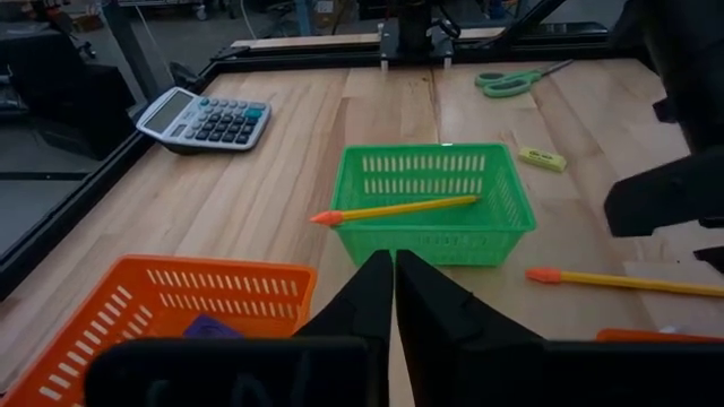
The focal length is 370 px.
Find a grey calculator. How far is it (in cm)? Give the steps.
Location: (197, 123)
Opposite edges: (143, 113), (260, 134)
Size in the image = √((260 - 143)² + (134 - 113)²) = 119 px
Actual size ≈ 15.2 cm
Depth = focal length · actual size / size in the image = 370 · 15.2 / 119 = 47.3 cm
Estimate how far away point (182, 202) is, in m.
0.400
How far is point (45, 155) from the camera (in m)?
2.217
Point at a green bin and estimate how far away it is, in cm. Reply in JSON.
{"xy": [466, 235], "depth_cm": 27.2}
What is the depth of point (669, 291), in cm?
27.5
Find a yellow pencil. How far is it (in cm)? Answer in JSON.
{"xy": [330, 218], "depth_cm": 27.5}
